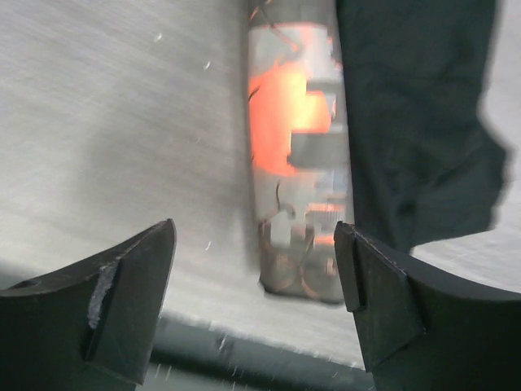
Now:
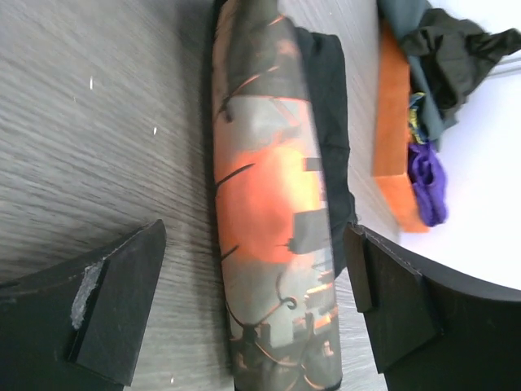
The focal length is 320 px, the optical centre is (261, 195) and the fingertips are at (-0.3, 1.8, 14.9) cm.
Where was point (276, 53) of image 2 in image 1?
out of view
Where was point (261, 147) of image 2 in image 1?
[264, 71]
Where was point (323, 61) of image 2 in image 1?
out of view
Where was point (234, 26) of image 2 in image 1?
out of view
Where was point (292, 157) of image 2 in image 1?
[291, 79]
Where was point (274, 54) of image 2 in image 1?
out of view
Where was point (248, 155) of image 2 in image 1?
[256, 79]
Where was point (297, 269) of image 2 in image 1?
[296, 183]
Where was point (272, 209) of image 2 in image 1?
[272, 127]
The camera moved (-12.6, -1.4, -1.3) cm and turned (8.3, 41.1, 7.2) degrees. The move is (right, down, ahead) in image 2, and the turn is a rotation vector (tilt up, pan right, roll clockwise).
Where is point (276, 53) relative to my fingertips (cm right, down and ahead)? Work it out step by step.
In image 1: out of view, so can't triangulate
Estimated depth: about 15.8 cm
Right of the camera = (x - centre x) * depth / focal length = (276 - 261) * 15.8 / 320 = 0.7 cm
Down from the camera = (y - centre y) * depth / focal length = (53 - 195) * 15.8 / 320 = -7.0 cm
From the fingertips = (right, down, depth) - fingertips = (0.7, -7.0, 15.8) - (-0.3, 1.8, 14.9) = (1.0, -8.8, 0.9) cm
Would closing now pinch that exact spot? no
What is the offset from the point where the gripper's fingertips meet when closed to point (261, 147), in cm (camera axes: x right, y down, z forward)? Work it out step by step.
In image 1: (264, 71)
Lens distortion: small
With the camera's turn undone = (264, 71) rotated by (-8.3, -41.1, -7.2) degrees = (-25, 111)
Shift in x = -25 - 261 = -286 px
Pixels from centre = -25 - 261 = -286 px
Depth = (focal length * move right - pixels from centre * move ahead) / shift = (320 * (-12.6) - (-286) * (-1.3)) / (-286) = (-4032 - 371.8) / (-286) = -4403.8 / (-286) = 15.4 cm
Right of the camera = (x - centre x) * depth / focal length = (261 - 261) * 15.4 / 320 = 0.0 cm
Down from the camera = (y - centre y) * depth / focal length = (147 - 195) * 15.4 / 320 = -2.3 cm
From the fingertips = (right, down, depth) - fingertips = (0.0, -2.3, 15.4) - (-0.3, 1.8, 14.9) = (0.3, -4.1, 0.5) cm
Would closing now pinch that exact spot? no
